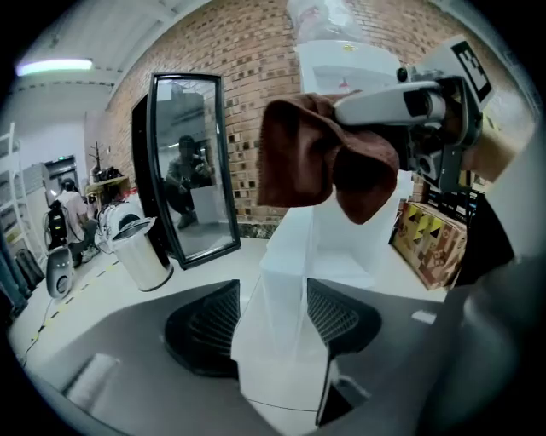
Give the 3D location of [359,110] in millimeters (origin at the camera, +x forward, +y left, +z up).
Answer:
(85, -81, 100)

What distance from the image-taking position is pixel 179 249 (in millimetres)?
581

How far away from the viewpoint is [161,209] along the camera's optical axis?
1.596ft

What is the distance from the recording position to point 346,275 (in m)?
0.438

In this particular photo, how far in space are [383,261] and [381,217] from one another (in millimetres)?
461

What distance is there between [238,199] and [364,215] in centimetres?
83.0

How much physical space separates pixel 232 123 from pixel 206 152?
0.290 m

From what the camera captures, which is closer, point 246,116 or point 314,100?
point 314,100

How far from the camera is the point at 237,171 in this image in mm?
795

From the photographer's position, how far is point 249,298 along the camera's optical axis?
475mm

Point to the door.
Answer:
(281, 289)

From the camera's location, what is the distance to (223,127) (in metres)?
0.552

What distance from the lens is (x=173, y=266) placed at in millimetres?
644

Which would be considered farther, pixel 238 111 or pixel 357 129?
pixel 238 111

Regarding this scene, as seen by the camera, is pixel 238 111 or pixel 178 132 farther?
pixel 238 111

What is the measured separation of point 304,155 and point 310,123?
0.030 metres

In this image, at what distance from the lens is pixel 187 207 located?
0.587 m

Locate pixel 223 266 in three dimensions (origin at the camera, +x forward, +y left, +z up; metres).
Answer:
(0.659, 0.267, -0.276)
